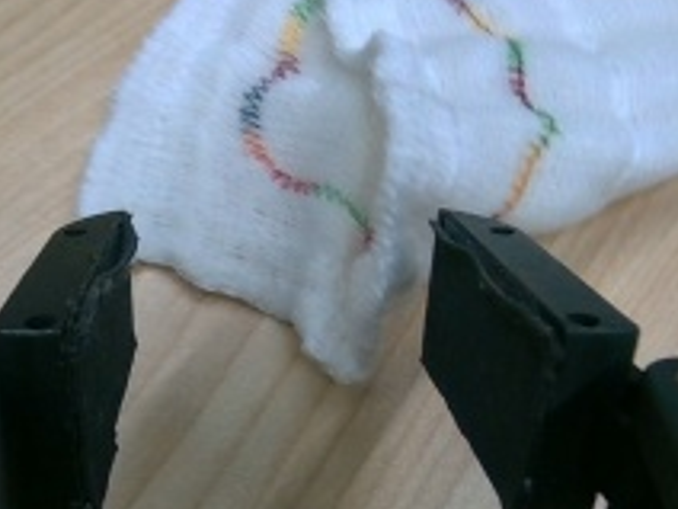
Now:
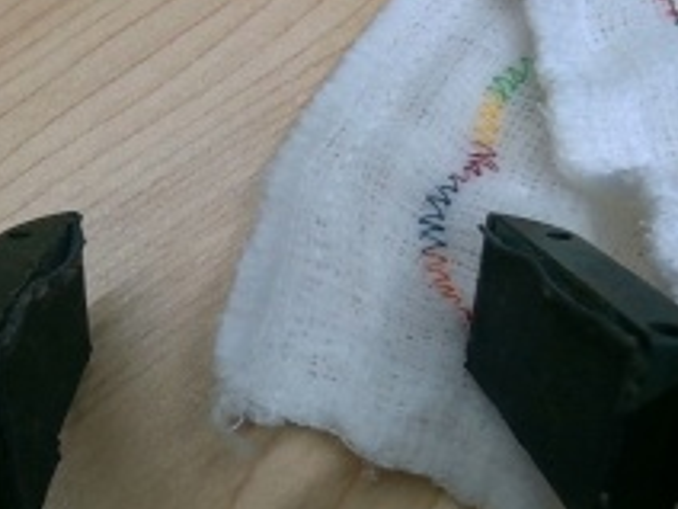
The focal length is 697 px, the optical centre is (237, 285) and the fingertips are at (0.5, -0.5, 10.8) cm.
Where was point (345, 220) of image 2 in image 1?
[181, 115]
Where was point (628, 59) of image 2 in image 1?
out of view
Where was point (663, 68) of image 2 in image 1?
out of view
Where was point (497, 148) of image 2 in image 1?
[298, 56]
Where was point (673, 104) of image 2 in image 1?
[419, 2]
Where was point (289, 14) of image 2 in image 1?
out of view
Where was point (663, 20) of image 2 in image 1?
out of view
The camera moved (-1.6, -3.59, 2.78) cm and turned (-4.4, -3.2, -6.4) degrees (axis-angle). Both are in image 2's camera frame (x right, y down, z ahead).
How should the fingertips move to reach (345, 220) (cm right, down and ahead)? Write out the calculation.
In image 1: (181, 115)
Lens distortion: small
Corrected for the turn = (181, 115) rotated by (4.4, 3.2, 6.4) degrees = (242, 54)
Disparity in y = 54 - 220 = -166 px
Pixels from centre = 54 - 285 = -231 px
Depth = (focal length × move down - pixels from centre × move ahead) / disparity = (697 × (-3.59) - (-231) × 2.78) / (-166) = (-2502.23 - (-642.18)) / (-166) = -1860.05 / (-166) = 11.2 cm
Right of the camera = (x - centre x) × depth / focal length = (345 - 237) × 11.2 / 697 = 1.7 cm
Down from the camera = (y - centre y) × depth / focal length = (220 - 285) × 11.2 / 697 = -1.0 cm
Offset = (right, down, depth) - fingertips = (1.7, -1.0, 11.2) - (0.5, -0.5, 10.8) = (1.2, -0.5, 0.4) cm
Between the fingers? maybe
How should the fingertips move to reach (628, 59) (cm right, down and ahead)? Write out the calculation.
In image 1: out of view, so can't triangulate
Depth ≈ 12.1 cm
Right of the camera = (x - centre x) × depth / focal length = (628 - 237) × 12.1 / 697 = 6.8 cm
Down from the camera = (y - centre y) × depth / focal length = (59 - 285) × 12.1 / 697 = -3.9 cm
Offset = (right, down, depth) - fingertips = (6.8, -3.9, 12.1) - (0.5, -0.5, 10.8) = (6.3, -3.4, 1.3) cm
Between the fingers? no
